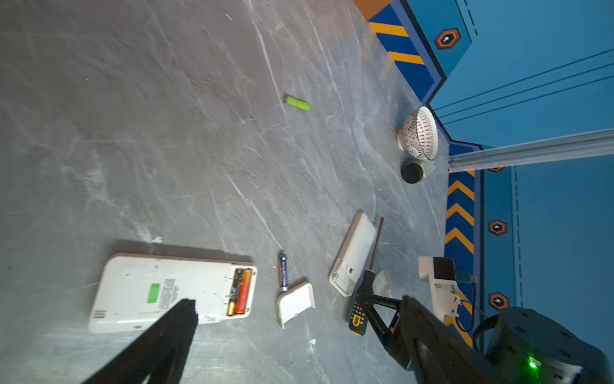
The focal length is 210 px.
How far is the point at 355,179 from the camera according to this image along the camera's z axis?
0.40 metres

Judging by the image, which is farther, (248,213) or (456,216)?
(456,216)

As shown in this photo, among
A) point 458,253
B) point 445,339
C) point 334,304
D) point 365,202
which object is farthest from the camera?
point 458,253

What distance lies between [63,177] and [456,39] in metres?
0.66

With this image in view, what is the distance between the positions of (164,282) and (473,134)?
33.76 inches

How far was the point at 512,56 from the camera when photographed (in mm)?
453

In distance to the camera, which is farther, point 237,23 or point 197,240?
point 237,23

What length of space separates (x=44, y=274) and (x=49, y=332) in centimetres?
4.0

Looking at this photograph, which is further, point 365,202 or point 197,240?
point 365,202

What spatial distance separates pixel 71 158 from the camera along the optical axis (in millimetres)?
173

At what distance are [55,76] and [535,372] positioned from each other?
457 millimetres

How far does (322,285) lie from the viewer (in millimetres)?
331

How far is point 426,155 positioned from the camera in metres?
0.46

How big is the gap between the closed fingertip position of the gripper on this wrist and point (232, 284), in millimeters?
163

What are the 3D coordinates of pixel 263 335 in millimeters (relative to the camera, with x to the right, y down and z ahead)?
(-45, 171, 266)

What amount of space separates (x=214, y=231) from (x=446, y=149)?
782mm

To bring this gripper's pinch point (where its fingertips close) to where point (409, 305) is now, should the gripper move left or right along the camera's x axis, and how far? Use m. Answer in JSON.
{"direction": "right", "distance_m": 0.051}

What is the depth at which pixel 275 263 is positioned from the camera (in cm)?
28.4

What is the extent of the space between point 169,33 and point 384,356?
583 millimetres

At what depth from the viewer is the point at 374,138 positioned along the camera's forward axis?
0.45 m

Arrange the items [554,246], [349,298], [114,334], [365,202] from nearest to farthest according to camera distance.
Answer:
[114,334], [349,298], [365,202], [554,246]

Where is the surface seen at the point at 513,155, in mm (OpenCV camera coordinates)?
(667, -97, 667)

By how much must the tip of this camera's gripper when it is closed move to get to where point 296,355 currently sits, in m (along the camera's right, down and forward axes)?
(-0.003, 0.163, 0.200)

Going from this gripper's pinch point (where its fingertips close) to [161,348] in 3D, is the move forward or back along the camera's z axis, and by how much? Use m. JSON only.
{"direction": "back", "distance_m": 0.022}

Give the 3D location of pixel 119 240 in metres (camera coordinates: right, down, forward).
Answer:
(-0.158, 0.043, 0.189)

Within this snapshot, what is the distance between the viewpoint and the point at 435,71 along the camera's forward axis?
1.726ft

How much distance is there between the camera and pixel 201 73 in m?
0.24
